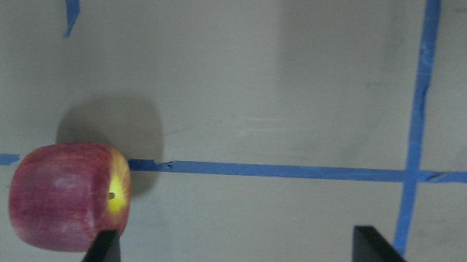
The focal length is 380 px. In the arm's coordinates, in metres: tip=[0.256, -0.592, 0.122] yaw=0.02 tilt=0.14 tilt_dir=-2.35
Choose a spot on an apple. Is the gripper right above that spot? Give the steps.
Apple: pixel (69, 188)
Where the gripper would land: (238, 141)
Gap right in the picture ≈ -0.104 m
Gap up in the picture ≈ -0.013 m
Picture right, in the arm's axes = (cos(yaw), sin(yaw)) = (cos(0.02), sin(0.02)) = (1.000, 0.020)
Picture up, in the arm's axes = (-sin(yaw), cos(yaw)) = (-0.020, 1.000)
Move = gap right · picture right + gap up · picture up = -0.104 · (1.000, 0.020) + (-0.013) · (-0.020, 1.000) = (-0.104, -0.015) m
New position = tip + move = (0.256, -0.592) + (-0.104, -0.015) = (0.152, -0.607) m
Length of the move = √((-0.104)² + (-0.015)²) = 0.105 m
Lined up (within 0.02 m)? 0.105 ≥ 0.02, so no
